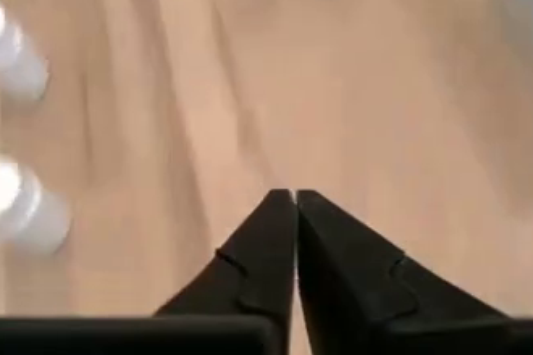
Ignoring sideways offset, the bottle located at column 8, row 205 is ahead of the fingertips along the tool axis by 0.16 m.
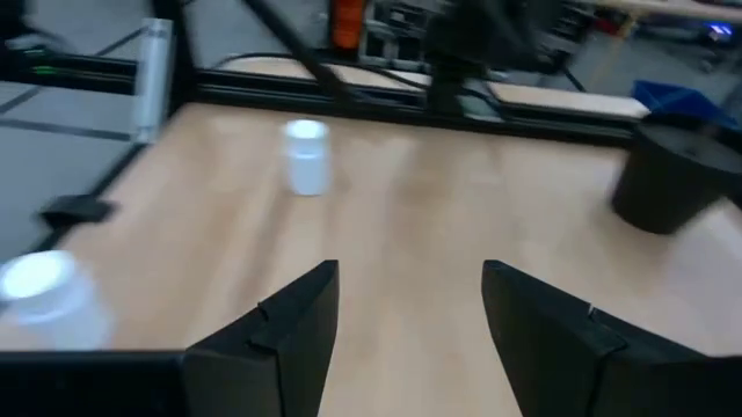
Ignoring sideways offset, the dark plant pot located at column 676, row 180 is ahead of the fingertips along the tool axis by 0.25 m.
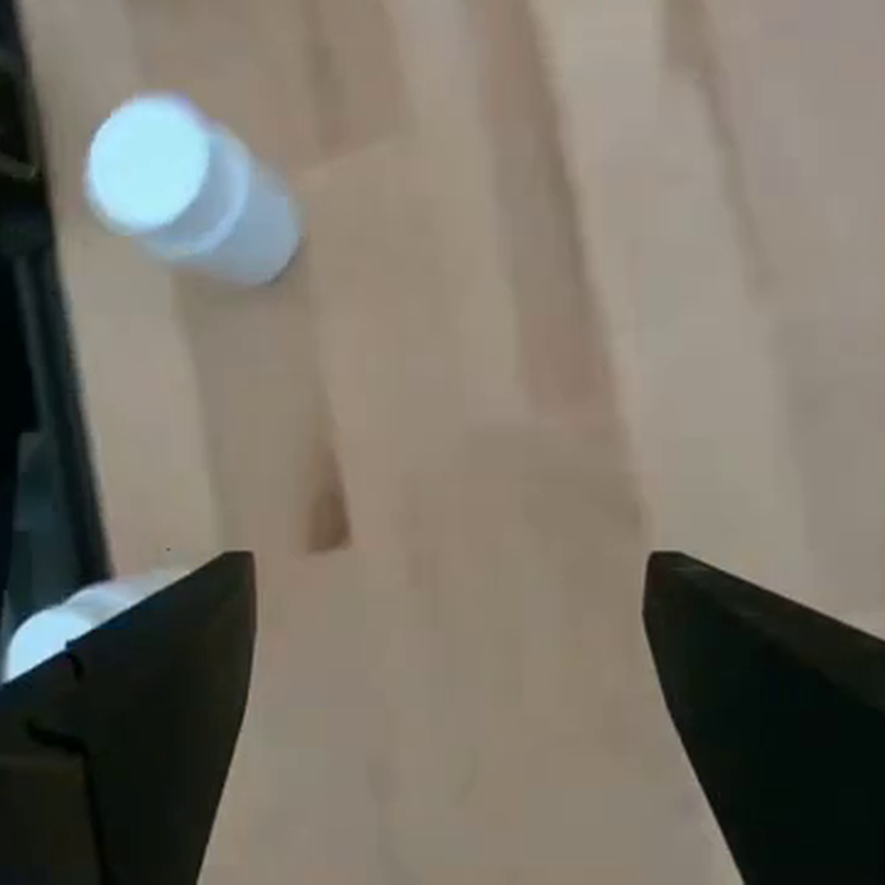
Ignoring sideways offset, the round cap located at column 151, row 156 is ahead of the fingertips along the tool axis by 0.12 m.
